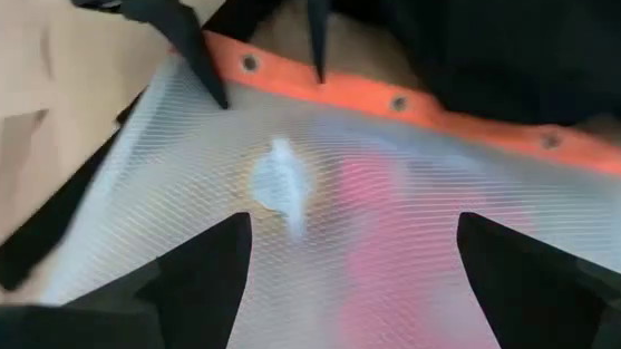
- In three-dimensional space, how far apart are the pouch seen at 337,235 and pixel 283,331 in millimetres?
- 64 mm
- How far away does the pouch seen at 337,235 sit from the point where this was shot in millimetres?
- 230 mm
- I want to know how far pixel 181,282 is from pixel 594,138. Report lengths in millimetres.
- 300 mm
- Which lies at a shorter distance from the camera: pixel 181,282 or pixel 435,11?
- Pixel 181,282
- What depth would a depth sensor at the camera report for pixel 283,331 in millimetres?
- 212 mm
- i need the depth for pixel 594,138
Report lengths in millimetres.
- 253 mm
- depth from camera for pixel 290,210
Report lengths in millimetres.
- 234 mm
